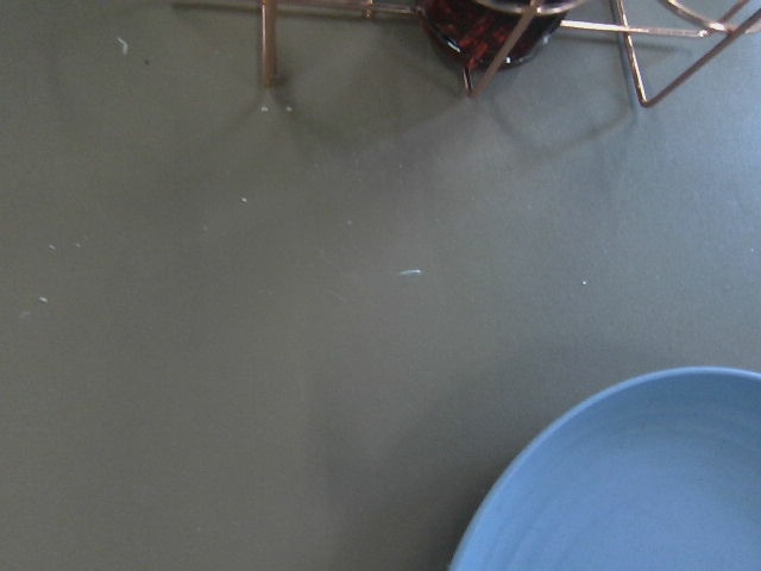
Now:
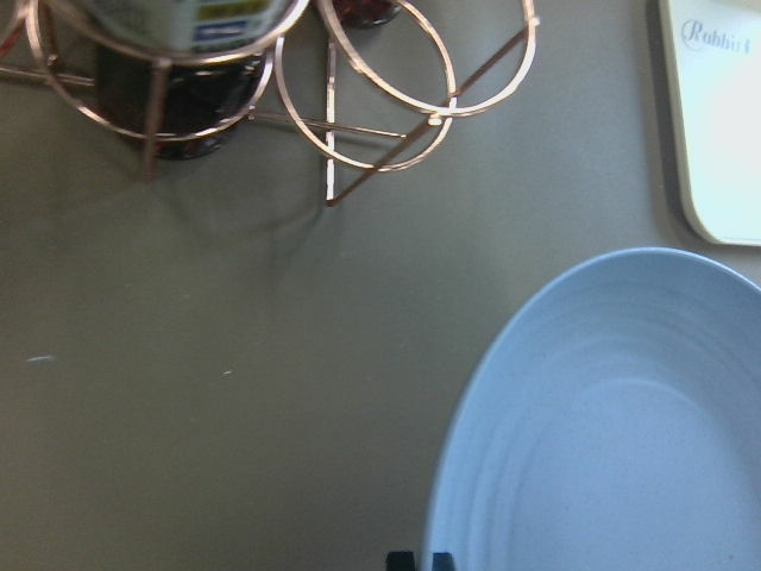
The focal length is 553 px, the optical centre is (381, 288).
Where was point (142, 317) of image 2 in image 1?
[491, 229]
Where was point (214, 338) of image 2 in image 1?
[563, 249]
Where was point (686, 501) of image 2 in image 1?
out of view
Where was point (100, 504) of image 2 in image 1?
[489, 426]
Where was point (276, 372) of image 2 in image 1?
[632, 283]
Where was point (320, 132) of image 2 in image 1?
[622, 36]
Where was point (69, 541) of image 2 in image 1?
[467, 466]
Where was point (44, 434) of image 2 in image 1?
[424, 351]
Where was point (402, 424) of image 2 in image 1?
out of view
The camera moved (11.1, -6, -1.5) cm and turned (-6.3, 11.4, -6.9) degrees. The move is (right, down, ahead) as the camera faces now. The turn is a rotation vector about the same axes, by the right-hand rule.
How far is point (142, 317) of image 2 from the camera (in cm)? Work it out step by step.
Same point in image 1: (491, 229)
Lens distortion: small
With the camera's turn undone = (491, 229) rotated by (6.3, -11.4, 6.9) degrees = (390, 175)
Shift in x = 390 - 142 = 248 px
Pixels from centre = 390 - 381 = 9 px
Depth = (focal length * move right - pixels from centre * move ahead) / shift = (553 * 11.1 - 9 * (-1.5)) / 248 = (6138.3 - (-13.5)) / 248 = 6151.8 / 248 = 24.8 cm
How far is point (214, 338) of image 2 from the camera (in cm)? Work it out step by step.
Same point in image 1: (563, 249)
Lens distortion: small
With the camera's turn undone = (563, 249) rotated by (6.3, -11.4, 6.9) degrees = (455, 205)
Shift in x = 455 - 214 = 241 px
Pixels from centre = 455 - 381 = 74 px
Depth = (focal length * move right - pixels from centre * move ahead) / shift = (553 * 11.1 - 74 * (-1.5)) / 241 = (6138.3 - (-111)) / 241 = 6249.3 / 241 = 25.9 cm
